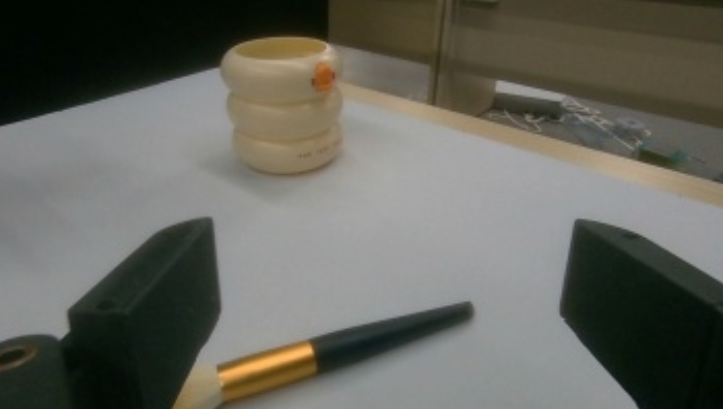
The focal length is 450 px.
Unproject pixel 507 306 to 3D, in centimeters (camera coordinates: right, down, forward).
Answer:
(8.7, 6.1, 26.9)

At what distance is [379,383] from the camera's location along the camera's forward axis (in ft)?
0.733

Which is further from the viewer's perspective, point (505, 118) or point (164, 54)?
point (505, 118)

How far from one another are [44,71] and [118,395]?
906mm

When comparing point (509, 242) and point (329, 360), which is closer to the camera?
point (329, 360)

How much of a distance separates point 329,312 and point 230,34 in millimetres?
1032

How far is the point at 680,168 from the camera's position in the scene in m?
1.746

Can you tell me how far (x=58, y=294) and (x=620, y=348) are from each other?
30.2 centimetres

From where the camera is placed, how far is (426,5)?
1.757 metres

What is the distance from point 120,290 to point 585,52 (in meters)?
1.710

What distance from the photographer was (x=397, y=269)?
0.296 metres

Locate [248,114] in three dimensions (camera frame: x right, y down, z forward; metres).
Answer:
(-0.094, -0.075, 0.372)

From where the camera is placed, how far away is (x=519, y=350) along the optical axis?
0.242 meters

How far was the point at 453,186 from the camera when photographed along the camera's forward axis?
38.5cm

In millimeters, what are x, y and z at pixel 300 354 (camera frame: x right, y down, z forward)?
(-30, 74, 221)

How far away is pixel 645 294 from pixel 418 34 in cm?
190.6

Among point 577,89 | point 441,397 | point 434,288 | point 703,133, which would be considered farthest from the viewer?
point 703,133

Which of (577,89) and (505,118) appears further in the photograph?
(505,118)

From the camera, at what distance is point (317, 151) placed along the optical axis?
1.285ft

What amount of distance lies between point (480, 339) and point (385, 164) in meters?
0.209

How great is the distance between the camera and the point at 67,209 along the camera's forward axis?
34.7cm

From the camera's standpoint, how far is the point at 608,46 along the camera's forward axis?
1.451 m

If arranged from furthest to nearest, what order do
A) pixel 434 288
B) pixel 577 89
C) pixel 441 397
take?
pixel 577 89 → pixel 434 288 → pixel 441 397
